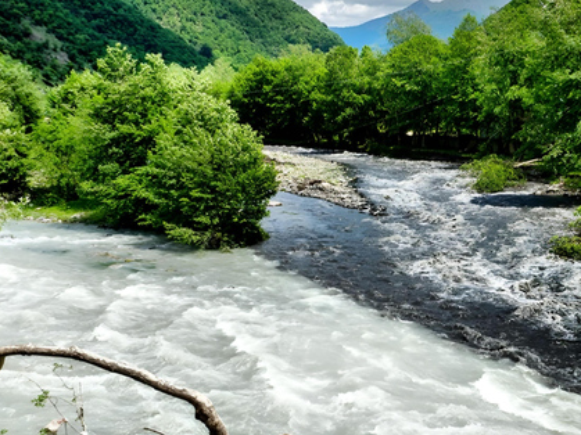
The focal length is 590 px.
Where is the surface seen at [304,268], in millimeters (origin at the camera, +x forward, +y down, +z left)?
(25483, 2219, -653)

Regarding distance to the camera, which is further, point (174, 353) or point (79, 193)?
point (79, 193)

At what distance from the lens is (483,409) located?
12911 millimetres

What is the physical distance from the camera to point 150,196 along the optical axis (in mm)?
30978

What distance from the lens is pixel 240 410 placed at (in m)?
13.3

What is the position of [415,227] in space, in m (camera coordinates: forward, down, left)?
(32.09, 0.59, -6.98)

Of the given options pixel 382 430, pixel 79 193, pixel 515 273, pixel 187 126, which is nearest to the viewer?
pixel 382 430

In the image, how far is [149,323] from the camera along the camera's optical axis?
18988 mm

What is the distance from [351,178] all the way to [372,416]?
131ft

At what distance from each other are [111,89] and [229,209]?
1056cm

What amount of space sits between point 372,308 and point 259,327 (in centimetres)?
409

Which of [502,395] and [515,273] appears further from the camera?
[515,273]

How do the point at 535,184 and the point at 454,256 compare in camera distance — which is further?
the point at 535,184

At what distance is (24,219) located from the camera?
36.0 m

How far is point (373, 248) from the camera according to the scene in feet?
92.7

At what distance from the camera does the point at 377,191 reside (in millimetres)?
44247

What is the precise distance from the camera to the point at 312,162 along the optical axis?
62.2m

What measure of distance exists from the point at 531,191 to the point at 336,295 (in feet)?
83.5

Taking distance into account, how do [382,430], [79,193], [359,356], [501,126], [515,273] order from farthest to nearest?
[501,126] > [79,193] > [515,273] > [359,356] > [382,430]

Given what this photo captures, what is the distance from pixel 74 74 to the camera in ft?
166

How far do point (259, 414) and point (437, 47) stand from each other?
71738mm

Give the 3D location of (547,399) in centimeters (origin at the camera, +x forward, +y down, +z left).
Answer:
(1316, 436, -613)

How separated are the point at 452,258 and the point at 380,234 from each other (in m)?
5.97
